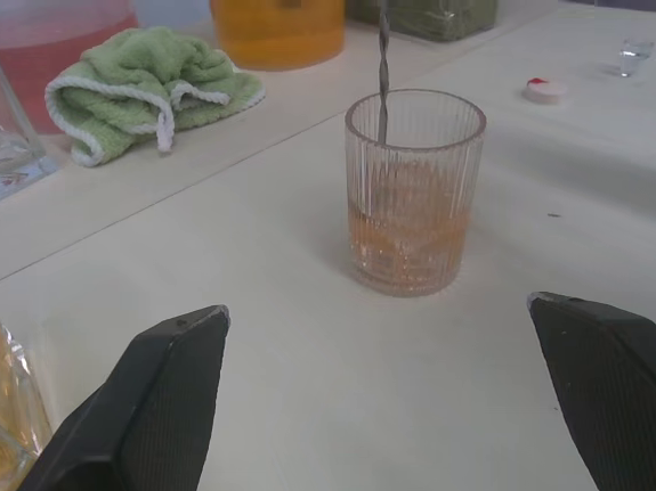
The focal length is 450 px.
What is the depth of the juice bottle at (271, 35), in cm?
53.6
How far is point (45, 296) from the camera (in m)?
0.275
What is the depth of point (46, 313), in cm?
26.4
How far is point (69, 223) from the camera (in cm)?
33.1
